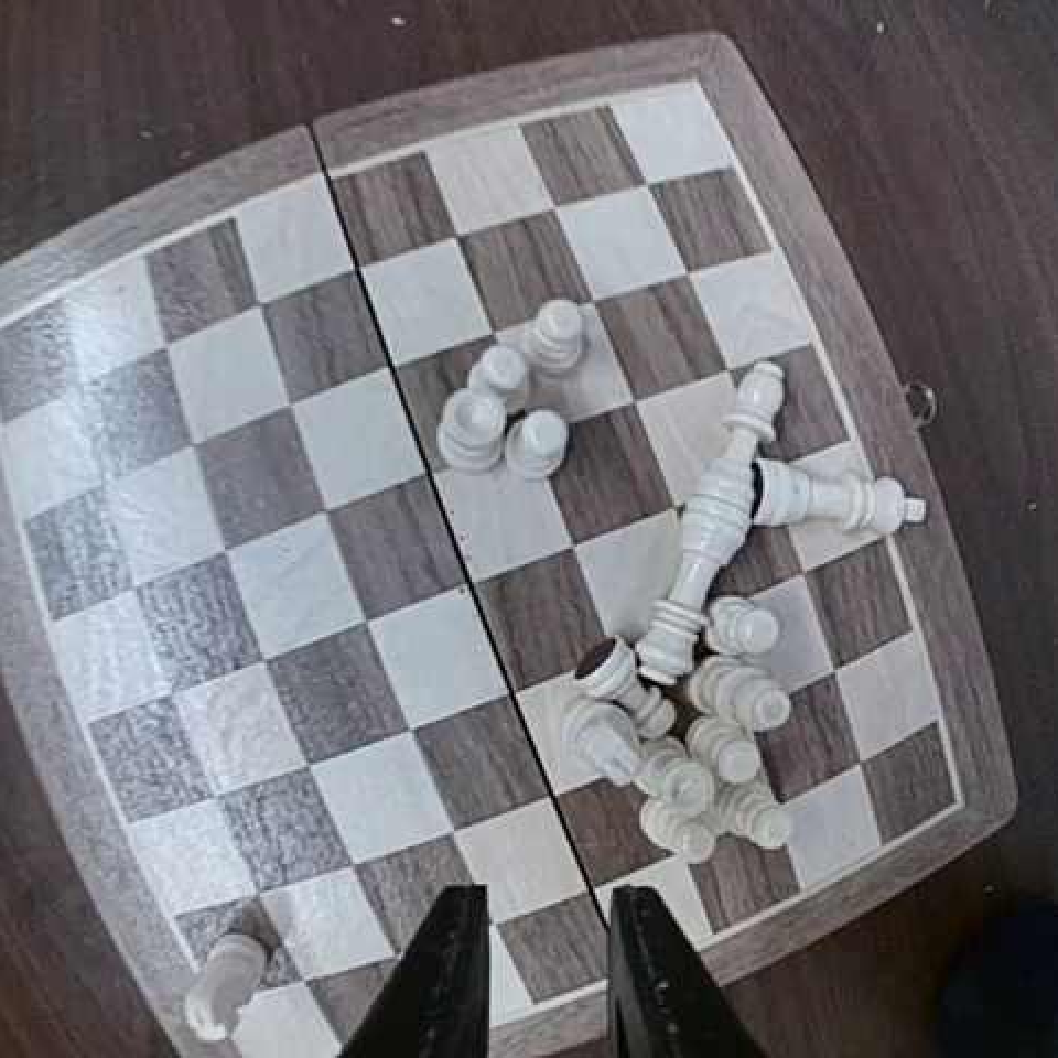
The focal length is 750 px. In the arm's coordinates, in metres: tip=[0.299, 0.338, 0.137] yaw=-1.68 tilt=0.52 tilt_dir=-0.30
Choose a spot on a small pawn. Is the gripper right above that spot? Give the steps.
Small pawn: pixel (605, 673)
Spot straight below the gripper: (506, 767)
Error right in the picture ≈ 0.024 m
Error up in the picture ≈ 0.026 m
Picture right, in the arm's axes = (cos(yaw), sin(yaw)) = (cos(-1.68), sin(-1.68)) = (-0.109, -0.994)
Picture up, in the arm's axes = (-sin(yaw), cos(yaw)) = (0.994, -0.109)
Move = error right × picture right + error up × picture up = 0.024 × (-0.109, -0.994) + 0.026 × (0.994, -0.109) = (0.023, -0.027) m
Target = tip + move = (0.299, 0.338) + (0.023, -0.027) = (0.322, 0.311) m
Distance to move = √(0.023² + (-0.027)²) = 0.035 m
Lined up (within 0.02 m)? 0.035 ≥ 0.02, so no
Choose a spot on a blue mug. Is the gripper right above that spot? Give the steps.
Blue mug: pixel (1056, 981)
Spot straight below the gripper: (506, 767)
Error right in the picture ≈ 0.180 m
Error up in the picture ≈ -0.095 m
Picture right, in the arm's axes = (cos(yaw), sin(yaw)) = (cos(-1.68), sin(-1.68)) = (-0.109, -0.994)
Picture up, in the arm's axes = (-sin(yaw), cos(yaw)) = (0.994, -0.109)
Move = error right × picture right + error up × picture up = 0.180 × (-0.109, -0.994) + (-0.095) × (0.994, -0.109) = (-0.114, -0.169) m
Target = tip + move = (0.299, 0.338) + (-0.114, -0.169) = (0.185, 0.169) m
Distance to move = √((-0.114)² + (-0.169)²) = 0.204 m
Lined up (within 0.02 m)? 0.204 ≥ 0.02, so no
